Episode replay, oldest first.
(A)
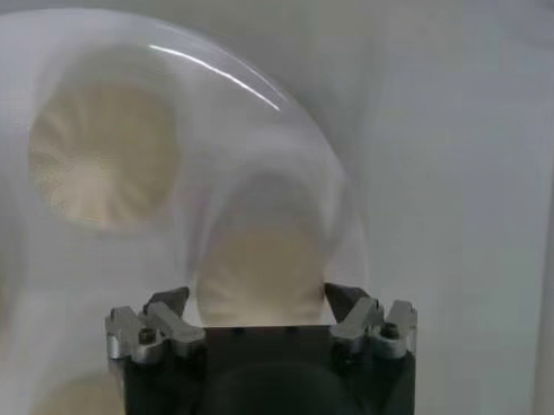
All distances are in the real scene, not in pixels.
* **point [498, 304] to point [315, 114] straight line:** 22.1 cm
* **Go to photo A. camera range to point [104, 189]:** 21.1 cm
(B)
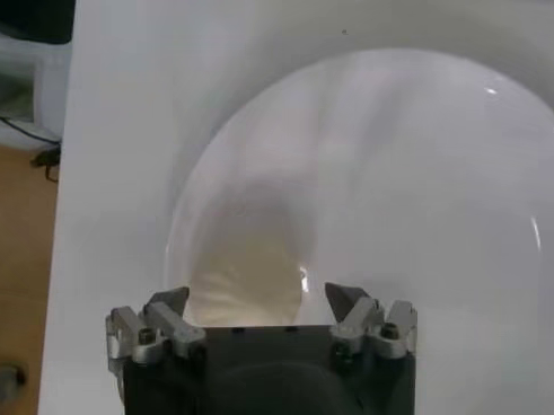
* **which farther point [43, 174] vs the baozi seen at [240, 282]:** Point [43, 174]
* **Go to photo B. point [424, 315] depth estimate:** 29.0 cm
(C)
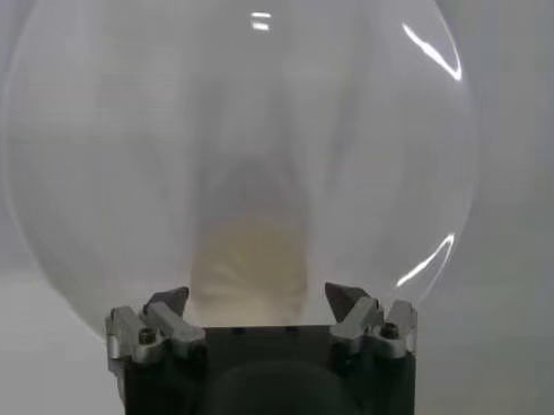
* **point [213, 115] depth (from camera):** 25.7 cm
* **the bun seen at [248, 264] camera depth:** 26.5 cm
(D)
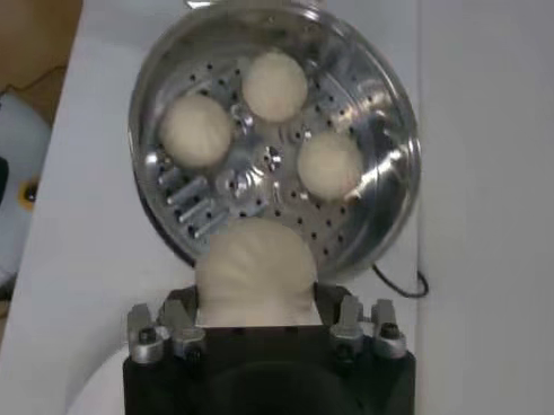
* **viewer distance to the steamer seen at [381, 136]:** 43.6 cm
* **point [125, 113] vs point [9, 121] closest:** Point [125, 113]
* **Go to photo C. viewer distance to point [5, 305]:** 22.7 cm
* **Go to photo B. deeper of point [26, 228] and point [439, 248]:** Point [26, 228]
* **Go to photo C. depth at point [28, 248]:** 22.1 cm
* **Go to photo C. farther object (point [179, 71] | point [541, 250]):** Point [541, 250]
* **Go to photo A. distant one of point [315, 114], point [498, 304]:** Point [498, 304]
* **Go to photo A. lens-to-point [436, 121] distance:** 29.4 cm
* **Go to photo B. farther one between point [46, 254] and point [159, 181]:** Point [46, 254]
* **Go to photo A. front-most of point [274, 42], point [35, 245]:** Point [35, 245]
